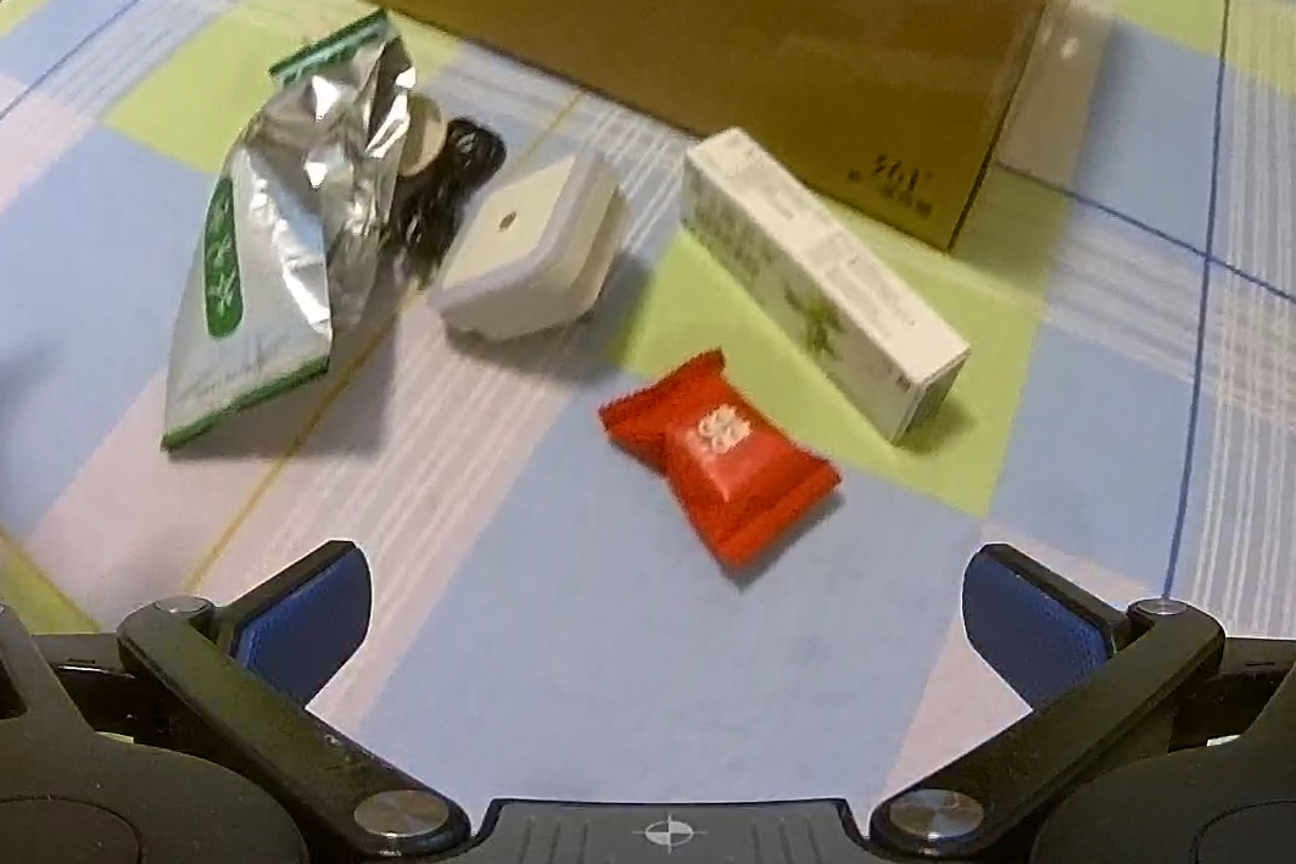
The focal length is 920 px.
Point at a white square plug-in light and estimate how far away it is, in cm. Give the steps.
Location: (525, 252)
Edges: (487, 343), (590, 146)
Size in pixels = sqrt((590 - 487)**2 + (343 - 146)**2) = 222 px
True size ~ 7.7 cm
Depth = focal length * true size / size in pixels = 920 * 7.7 / 222 = 31.9 cm
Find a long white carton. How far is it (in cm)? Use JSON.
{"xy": [824, 301], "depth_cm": 30.7}
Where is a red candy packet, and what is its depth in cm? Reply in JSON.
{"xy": [720, 453], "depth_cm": 28.5}
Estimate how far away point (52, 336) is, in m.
0.32
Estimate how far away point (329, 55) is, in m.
0.36
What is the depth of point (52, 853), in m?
0.04
